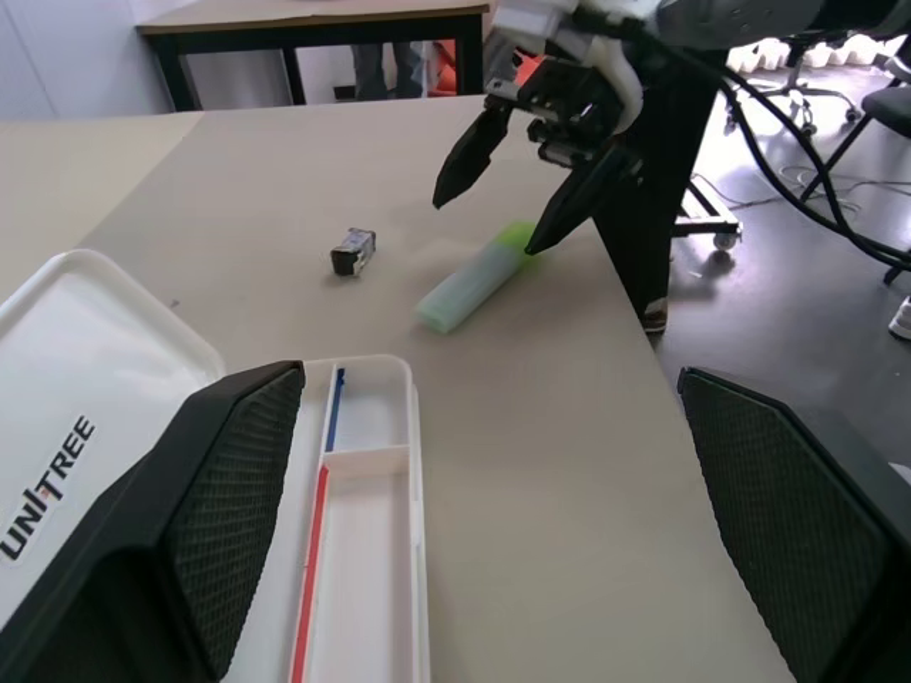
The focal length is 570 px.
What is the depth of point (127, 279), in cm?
26.6
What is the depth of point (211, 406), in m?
0.074
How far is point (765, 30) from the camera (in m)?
0.316
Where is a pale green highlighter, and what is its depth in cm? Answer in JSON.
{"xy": [501, 259], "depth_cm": 34.8}
